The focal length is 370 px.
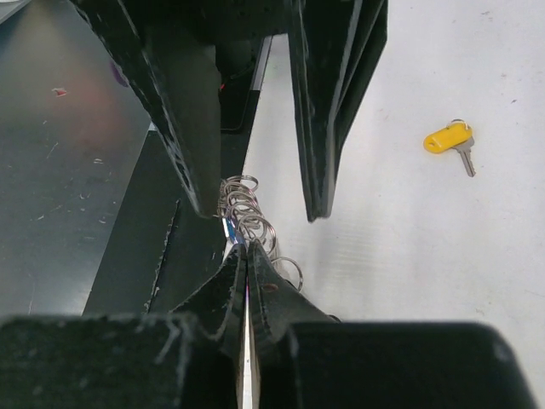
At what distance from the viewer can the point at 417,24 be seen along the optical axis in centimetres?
46.4

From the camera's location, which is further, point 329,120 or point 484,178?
point 484,178

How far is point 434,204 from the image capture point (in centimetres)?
35.9

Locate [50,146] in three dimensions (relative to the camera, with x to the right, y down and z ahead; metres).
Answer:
(-0.280, -0.074, 0.446)

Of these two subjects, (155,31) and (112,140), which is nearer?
(155,31)

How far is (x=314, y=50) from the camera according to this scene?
0.104m

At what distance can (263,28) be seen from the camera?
0.150 meters

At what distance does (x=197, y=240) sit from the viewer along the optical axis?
370mm

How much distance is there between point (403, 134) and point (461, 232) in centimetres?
11.7

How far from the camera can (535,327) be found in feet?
1.000

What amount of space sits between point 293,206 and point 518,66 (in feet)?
0.975

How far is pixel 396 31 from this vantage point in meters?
0.462

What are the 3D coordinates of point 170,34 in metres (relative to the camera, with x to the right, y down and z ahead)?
(-0.034, -0.056, 0.120)

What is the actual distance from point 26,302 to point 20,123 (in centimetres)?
25.1

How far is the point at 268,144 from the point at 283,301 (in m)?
0.333

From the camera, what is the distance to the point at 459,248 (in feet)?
1.112

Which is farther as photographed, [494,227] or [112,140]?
[112,140]

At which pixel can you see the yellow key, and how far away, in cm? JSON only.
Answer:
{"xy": [449, 139], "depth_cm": 37.7}
